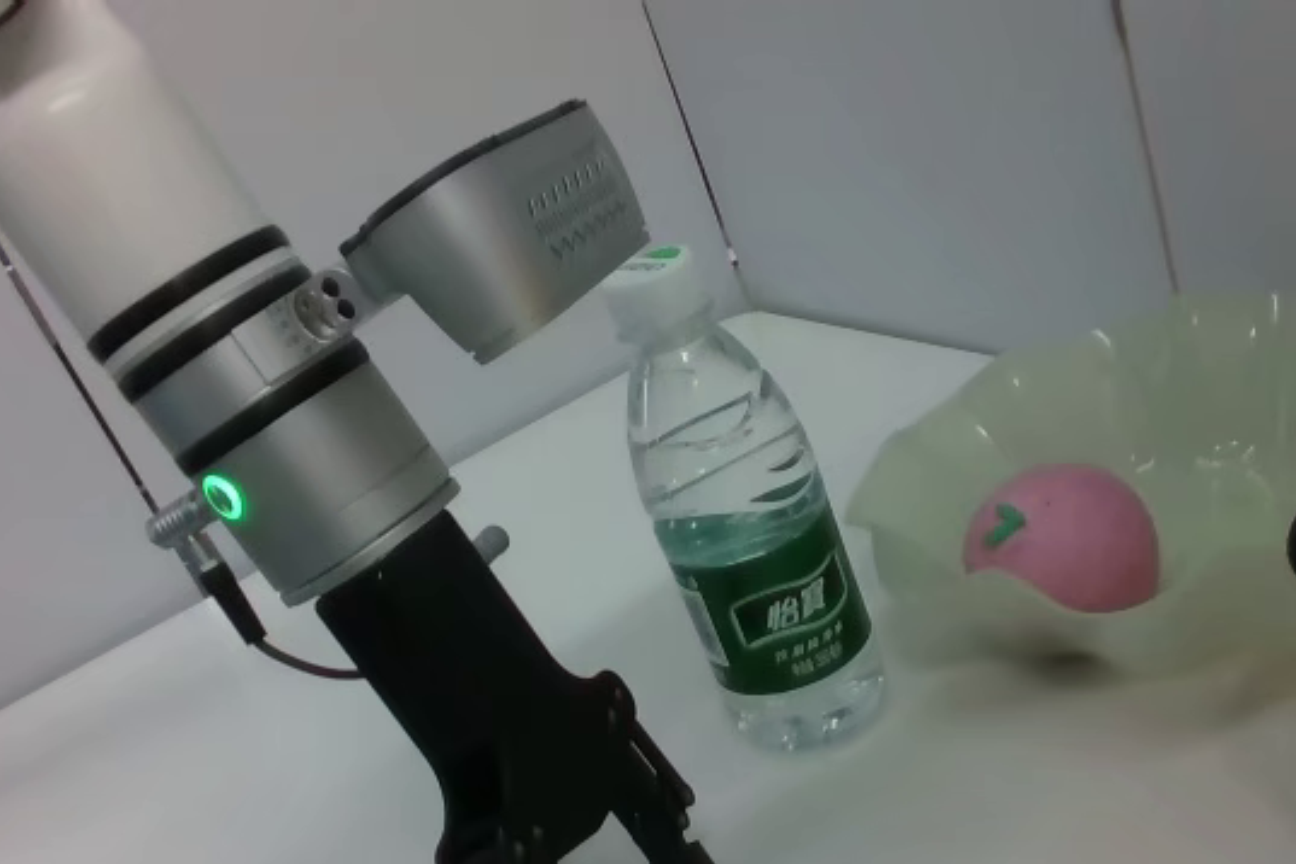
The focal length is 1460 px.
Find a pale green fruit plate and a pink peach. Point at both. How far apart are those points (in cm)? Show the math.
Pale green fruit plate: at (1227, 387), depth ≈ 57.6 cm
Pink peach: at (1060, 536), depth ≈ 48.5 cm
Offset in the image plane ≈ 10.8 cm
Depth offset = 57.6 − 48.5 = 9.1 cm
Distance = √(offset in the image plane² + depth offset²) = √(10.8² + 9.1²) = 14.1 cm
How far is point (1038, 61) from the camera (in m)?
0.634
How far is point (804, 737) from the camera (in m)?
0.518
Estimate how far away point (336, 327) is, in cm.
35.8
